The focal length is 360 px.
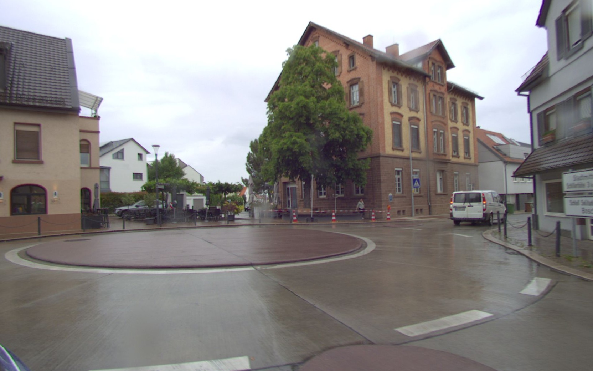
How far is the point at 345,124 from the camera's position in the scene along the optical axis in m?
23.9

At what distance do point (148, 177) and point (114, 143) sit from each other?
10.6 m

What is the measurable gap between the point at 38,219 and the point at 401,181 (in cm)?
2467

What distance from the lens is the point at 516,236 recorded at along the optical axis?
43.0 feet

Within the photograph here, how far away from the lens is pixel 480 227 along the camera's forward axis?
19.3 m

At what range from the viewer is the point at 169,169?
5780 centimetres

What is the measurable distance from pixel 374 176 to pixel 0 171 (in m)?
23.2

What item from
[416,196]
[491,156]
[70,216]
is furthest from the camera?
[491,156]

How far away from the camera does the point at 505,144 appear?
166ft

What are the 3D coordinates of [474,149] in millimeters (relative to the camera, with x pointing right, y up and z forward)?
(19717, 3906, 39386)

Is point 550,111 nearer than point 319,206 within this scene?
Yes

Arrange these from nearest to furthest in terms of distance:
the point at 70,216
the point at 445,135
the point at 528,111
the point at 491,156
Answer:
the point at 528,111, the point at 70,216, the point at 445,135, the point at 491,156

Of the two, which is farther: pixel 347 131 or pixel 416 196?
pixel 416 196

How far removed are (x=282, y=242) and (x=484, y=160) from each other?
132 ft

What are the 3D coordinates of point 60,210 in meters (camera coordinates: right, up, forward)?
(-12.96, -1.35, 19.52)

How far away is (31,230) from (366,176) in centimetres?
2057

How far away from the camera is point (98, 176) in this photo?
2452cm

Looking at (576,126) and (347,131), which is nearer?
(576,126)

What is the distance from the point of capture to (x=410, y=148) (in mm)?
30329

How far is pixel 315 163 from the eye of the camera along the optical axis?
25.1 metres

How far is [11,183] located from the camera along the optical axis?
18356 mm

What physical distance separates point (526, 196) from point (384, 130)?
30257 mm

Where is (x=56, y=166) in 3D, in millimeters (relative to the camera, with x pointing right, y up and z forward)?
(-13143, 1007, 19509)
